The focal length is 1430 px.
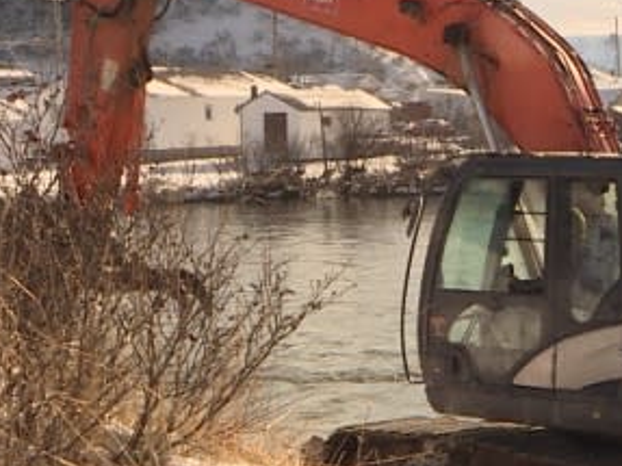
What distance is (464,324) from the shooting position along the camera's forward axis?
344 inches

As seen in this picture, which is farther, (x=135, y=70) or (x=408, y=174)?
(x=408, y=174)

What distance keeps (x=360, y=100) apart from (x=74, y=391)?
64.6 metres

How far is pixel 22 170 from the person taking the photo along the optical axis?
293 inches

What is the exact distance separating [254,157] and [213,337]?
45861 millimetres

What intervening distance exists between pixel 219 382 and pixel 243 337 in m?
0.37

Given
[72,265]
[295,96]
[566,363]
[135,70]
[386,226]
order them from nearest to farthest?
1. [72,265]
2. [566,363]
3. [135,70]
4. [386,226]
5. [295,96]

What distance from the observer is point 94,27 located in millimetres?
11251

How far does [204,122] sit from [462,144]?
11217 millimetres

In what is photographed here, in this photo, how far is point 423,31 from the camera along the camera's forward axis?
379 inches

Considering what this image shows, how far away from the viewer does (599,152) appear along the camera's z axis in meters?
8.90

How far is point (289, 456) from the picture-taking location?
8105 millimetres

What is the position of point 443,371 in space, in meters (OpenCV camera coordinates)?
(0.82, 0.86, 8.85)

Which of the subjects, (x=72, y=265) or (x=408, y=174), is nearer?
(x=72, y=265)

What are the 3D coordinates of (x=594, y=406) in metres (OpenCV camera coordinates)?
(1.66, 1.02, 8.25)

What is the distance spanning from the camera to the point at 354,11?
10.1 m

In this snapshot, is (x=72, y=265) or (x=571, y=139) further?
(x=571, y=139)

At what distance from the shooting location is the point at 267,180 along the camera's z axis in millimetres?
44935

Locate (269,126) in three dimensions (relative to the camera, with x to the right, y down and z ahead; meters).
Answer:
(-1.69, -4.48, 61.69)

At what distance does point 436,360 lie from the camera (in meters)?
8.85

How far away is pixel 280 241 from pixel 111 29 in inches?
796

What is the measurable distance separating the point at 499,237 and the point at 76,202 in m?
2.51

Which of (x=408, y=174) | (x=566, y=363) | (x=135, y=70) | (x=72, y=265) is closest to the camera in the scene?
(x=72, y=265)
